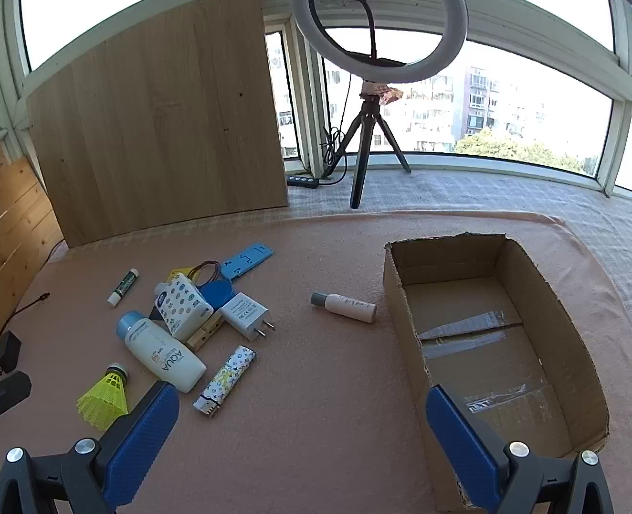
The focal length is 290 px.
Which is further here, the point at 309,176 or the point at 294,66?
the point at 309,176

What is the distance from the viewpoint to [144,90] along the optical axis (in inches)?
15.33

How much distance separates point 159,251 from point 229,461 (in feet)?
1.22

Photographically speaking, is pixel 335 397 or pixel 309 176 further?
pixel 309 176

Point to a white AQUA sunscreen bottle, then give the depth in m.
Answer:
(161, 350), 0.268 m

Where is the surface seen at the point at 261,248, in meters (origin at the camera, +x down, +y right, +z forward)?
(-0.013, -0.077, 0.417)

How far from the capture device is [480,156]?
0.61 metres

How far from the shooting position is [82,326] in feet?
1.10

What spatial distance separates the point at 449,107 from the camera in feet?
1.81

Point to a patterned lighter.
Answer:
(225, 381)

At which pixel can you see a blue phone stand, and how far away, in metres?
[247, 260], 0.396 metres

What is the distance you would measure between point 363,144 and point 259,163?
17.4 centimetres

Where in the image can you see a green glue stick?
(122, 286)

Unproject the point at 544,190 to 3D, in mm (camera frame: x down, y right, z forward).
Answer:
(-183, 551, 542)

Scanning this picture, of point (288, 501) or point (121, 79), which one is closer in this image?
point (288, 501)

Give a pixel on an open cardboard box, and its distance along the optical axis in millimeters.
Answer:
[496,350], 257 millimeters

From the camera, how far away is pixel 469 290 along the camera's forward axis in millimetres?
322

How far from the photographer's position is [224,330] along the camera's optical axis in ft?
1.03

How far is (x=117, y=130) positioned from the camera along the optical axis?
41.9 cm

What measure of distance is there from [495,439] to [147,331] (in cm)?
33.4

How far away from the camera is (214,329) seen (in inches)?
12.23

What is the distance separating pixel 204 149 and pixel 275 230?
0.19m

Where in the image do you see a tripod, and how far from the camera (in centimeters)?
(367, 127), 46.0 centimeters
